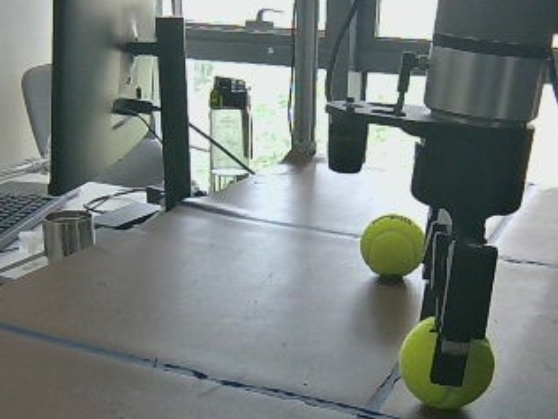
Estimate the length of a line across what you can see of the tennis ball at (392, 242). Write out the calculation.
Actual span: about 6.3 cm
Opposite edges: (392, 214), (392, 276)
Span in the image = 276 - 214 = 62 px
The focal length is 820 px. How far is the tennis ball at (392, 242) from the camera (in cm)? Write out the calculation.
Distance = focal length * actual span / span in the image = 820 * 6.3 / 62 = 83.3 cm
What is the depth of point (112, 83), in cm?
111.8
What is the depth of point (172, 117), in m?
1.198
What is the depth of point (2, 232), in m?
1.204
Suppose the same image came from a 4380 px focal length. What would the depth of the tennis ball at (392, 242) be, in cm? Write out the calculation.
Distance = focal length * actual span / span in the image = 4380 * 6.3 / 62 = 445.1 cm
